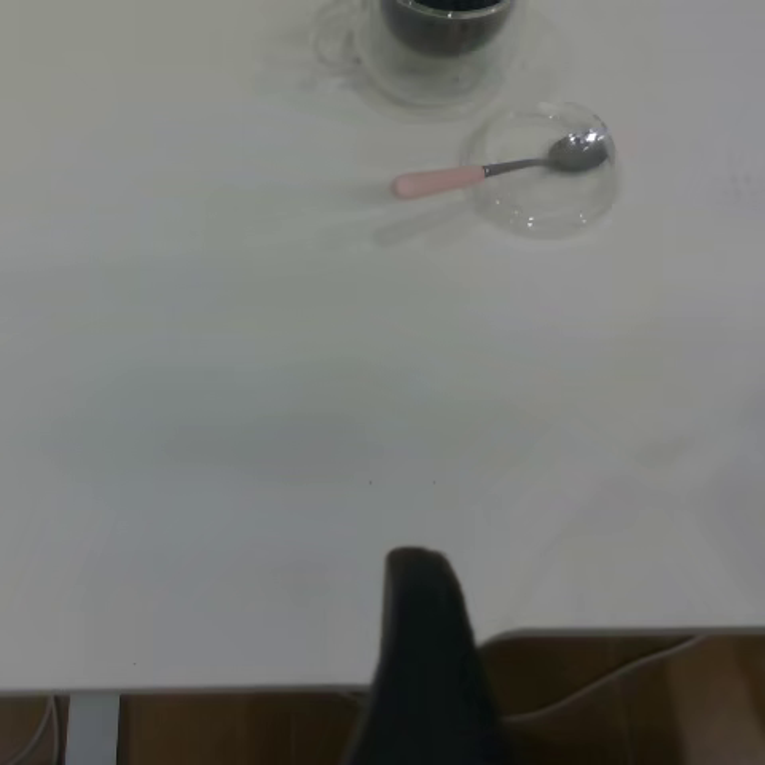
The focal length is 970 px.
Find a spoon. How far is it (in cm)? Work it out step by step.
Location: (579, 152)
Edge pixels: (397, 197), (606, 146)
Span in the image = sqrt((606 - 397)**2 + (197 - 146)**2) = 215 px
Actual span ~ 12.6 cm
Distance = focal length * actual span / span in the image = 970 * 12.6 / 215 = 56.8 cm
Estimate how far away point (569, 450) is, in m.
0.498
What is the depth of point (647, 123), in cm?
58.3
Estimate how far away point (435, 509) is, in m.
0.486
